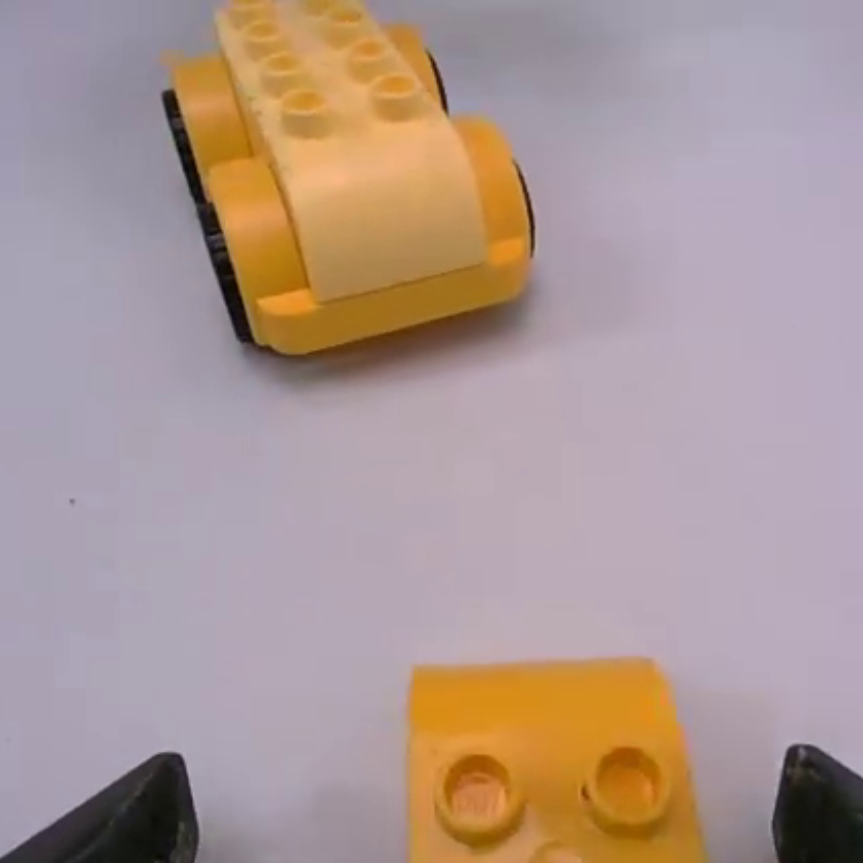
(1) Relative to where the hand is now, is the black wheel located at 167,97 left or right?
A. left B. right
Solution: A
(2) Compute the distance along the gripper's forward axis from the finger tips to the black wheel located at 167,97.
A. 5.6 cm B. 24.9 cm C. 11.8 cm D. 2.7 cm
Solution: C
